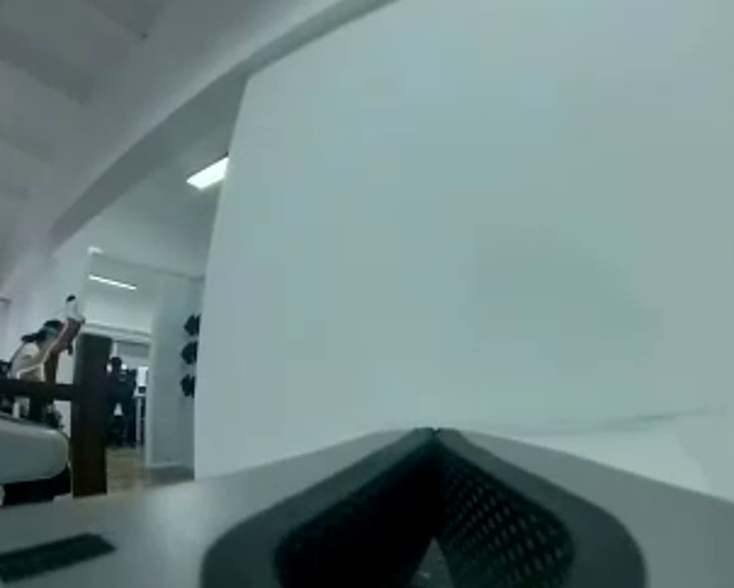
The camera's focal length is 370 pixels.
> What's the depth of the spot at (467,122) in this frame, in inches? Digits only.
24.5
> Estimate how far from the lens the spot at (460,377) is. [inches] Digits only.
21.7
> Range to the spot at (608,295), in inches? Digits only.
17.4
> the depth at the spot at (217,336), in inches? Digits only.
36.2
> What distance separates the spot at (188,363) from the camera, in inches? Digits only.
166.7
> Roughly how far is the spot at (608,295) from the spot at (630,88) in the actual scene, in inches? Digits only.
14.3
> Calculate the distance from the spot at (467,122) to the spot at (443,353). [inches] Digits only.
16.8
